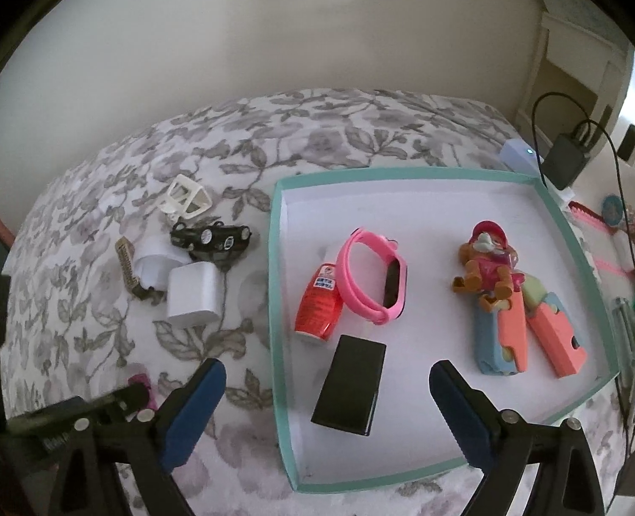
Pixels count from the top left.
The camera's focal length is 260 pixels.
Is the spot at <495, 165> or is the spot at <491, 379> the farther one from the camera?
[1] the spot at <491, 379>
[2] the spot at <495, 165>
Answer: 2
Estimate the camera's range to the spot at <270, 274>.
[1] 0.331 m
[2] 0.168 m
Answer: 2
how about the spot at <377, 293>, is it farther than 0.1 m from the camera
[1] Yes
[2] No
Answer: 1
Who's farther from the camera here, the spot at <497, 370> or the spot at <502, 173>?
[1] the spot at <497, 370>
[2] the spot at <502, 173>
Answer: 2
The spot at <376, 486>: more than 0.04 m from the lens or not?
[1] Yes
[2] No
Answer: 1
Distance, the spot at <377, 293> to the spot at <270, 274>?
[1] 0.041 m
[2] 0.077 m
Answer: 2
